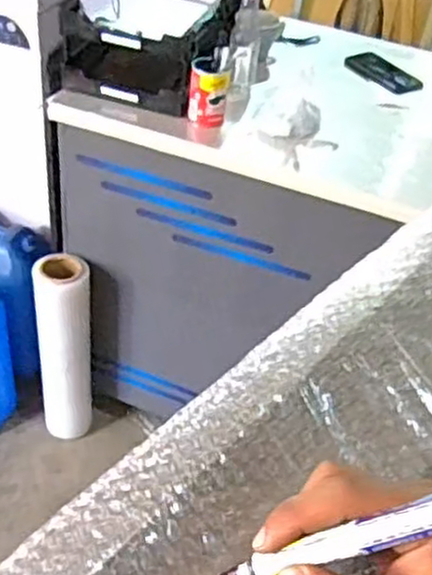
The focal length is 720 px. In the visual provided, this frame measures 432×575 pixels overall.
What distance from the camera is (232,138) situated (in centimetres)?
133.1

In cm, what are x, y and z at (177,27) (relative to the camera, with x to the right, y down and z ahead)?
(-7.0, -45.6, 131.9)

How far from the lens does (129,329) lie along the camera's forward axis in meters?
1.62

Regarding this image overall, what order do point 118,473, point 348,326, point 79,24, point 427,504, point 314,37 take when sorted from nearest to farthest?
point 427,504 → point 118,473 → point 348,326 → point 79,24 → point 314,37

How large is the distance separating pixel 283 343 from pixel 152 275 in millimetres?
1097

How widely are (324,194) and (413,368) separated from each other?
2.694 ft

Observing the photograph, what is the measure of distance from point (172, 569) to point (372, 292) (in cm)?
23.9

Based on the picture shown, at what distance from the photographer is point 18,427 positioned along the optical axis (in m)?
1.80

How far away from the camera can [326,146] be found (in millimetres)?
1323

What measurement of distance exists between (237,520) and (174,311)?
1209 mm

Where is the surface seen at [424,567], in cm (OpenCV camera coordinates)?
(8.9, 12.0, 30.3)

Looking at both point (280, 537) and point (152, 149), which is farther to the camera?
point (152, 149)

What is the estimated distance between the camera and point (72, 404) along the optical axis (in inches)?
66.28

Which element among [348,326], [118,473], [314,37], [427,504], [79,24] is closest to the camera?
[427,504]

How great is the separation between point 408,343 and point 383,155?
92.3 centimetres

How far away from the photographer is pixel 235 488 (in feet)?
1.19

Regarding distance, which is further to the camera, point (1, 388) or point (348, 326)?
point (1, 388)

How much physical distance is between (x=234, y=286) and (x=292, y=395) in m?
1.04

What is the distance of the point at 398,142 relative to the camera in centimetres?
136.3

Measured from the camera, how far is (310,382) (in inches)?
16.42

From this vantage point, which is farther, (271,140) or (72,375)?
(72,375)

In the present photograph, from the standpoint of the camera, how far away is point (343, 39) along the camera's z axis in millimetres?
1585

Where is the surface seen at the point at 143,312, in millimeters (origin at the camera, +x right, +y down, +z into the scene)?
(-161, 58, 1585)
